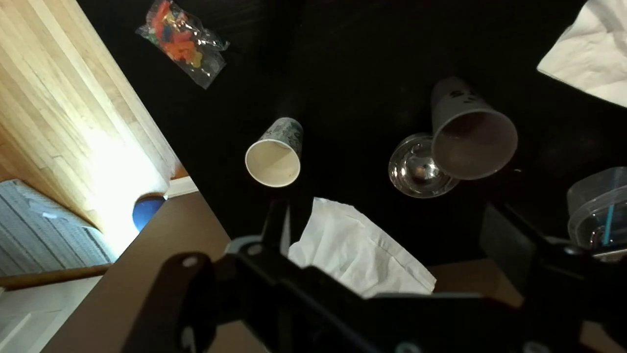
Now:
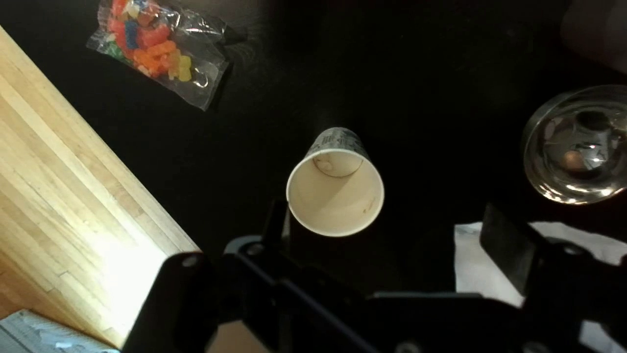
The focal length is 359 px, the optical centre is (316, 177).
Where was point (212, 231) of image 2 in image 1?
[197, 163]
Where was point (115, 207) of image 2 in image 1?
[112, 111]
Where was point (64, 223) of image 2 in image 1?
[64, 114]
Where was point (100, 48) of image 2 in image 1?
[143, 34]
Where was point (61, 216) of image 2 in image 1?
[61, 108]
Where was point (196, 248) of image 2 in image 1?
[177, 161]
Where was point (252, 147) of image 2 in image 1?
[233, 117]
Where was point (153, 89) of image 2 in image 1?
[173, 67]
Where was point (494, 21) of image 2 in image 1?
[392, 80]
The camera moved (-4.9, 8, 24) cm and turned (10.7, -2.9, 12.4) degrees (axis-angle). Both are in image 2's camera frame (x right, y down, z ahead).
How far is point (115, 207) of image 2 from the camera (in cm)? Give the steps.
In image 1: (112, 111)
Lens distortion: small
With the camera's turn undone = (112, 111) rotated by (-10.7, 2.9, -12.4) degrees = (134, 221)
Parallax in x = 134 − 115 = 19 px
Pixels from centre = 134 − 316 = -182 px
Depth = (focal length × move right − pixels from centre × move ahead) / parallax = (359 × (-4.9) − (-182) × 24) / 19 = (-1759.1 − (-4368)) / 19 = 2608.9 / 19 = 137.3 cm
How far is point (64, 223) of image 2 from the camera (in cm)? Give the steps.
In image 1: (64, 114)
Lens distortion: small
With the camera's turn undone = (64, 114) rotated by (-10.7, 2.9, -12.4) degrees = (90, 234)
Parallax in x = 90 − 64 = 26 px
Pixels from centre = 90 − 316 = -226 px
Depth = (focal length × move right − pixels from centre × move ahead) / parallax = (359 × (-4.9) − (-226) × 24) / 26 = (-1759.1 − (-5424)) / 26 = 3664.9 / 26 = 141.0 cm
